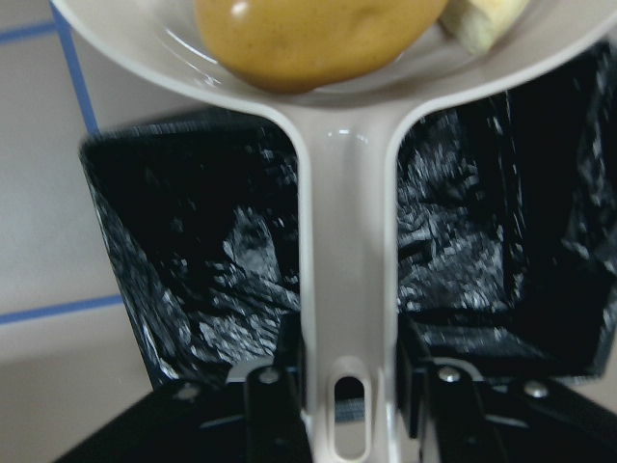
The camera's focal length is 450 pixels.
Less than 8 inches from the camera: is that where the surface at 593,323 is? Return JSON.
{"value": false}
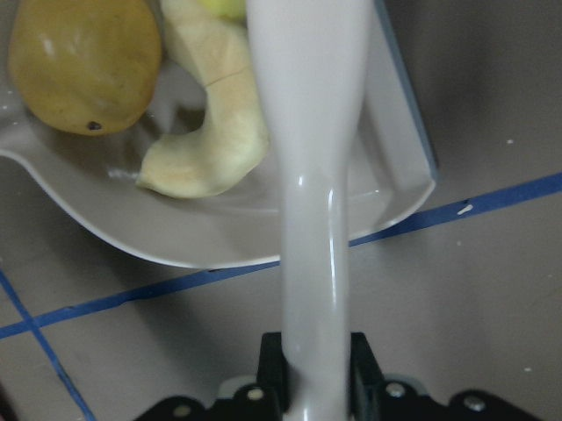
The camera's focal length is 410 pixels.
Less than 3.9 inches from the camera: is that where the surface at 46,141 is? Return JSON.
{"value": false}
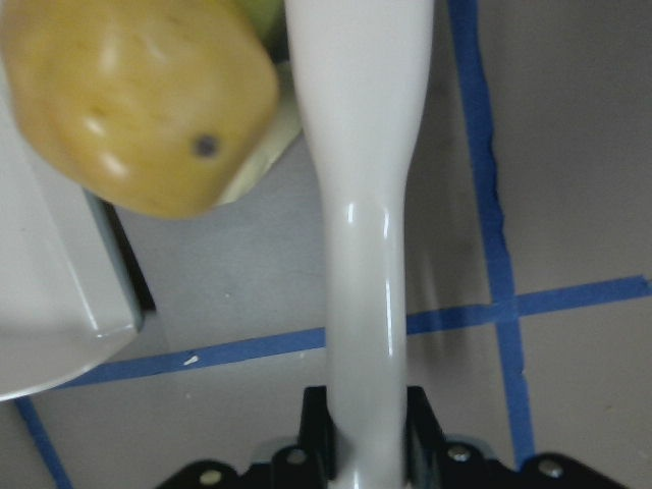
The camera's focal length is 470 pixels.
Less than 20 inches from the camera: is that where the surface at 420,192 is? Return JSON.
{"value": true}
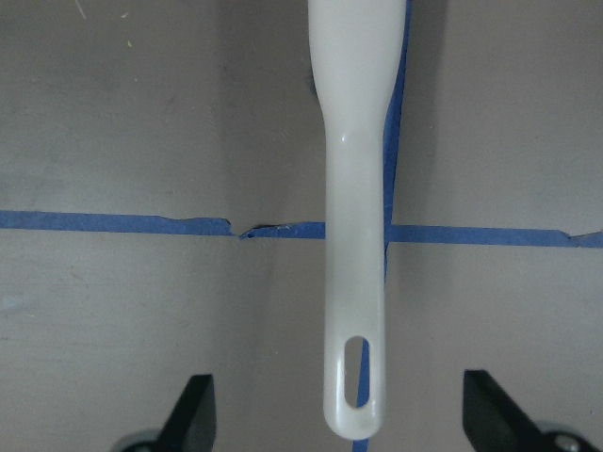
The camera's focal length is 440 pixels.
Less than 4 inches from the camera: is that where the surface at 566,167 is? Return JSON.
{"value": false}
